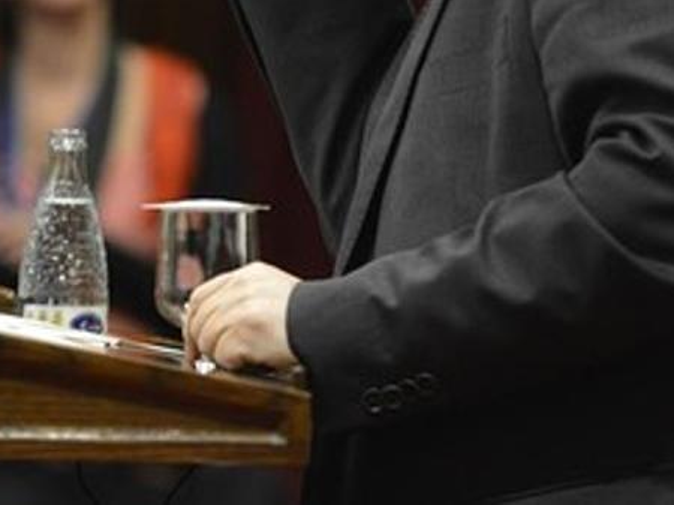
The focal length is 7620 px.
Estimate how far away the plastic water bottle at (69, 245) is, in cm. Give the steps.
Opposite edges: (64, 128), (63, 328)
Actual size ≈ 14.6 cm
Apparent size = √((64 − 63)² + (328 − 128)²) = 200 px
Distance = focal length × actual size ÷ apparent size = 7620 × 14.6 ÷ 200 = 556.3 cm
